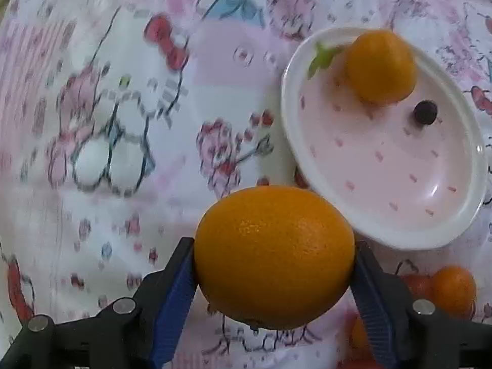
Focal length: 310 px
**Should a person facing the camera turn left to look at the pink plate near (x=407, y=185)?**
Yes.

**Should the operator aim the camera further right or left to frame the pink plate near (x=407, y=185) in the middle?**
Right.

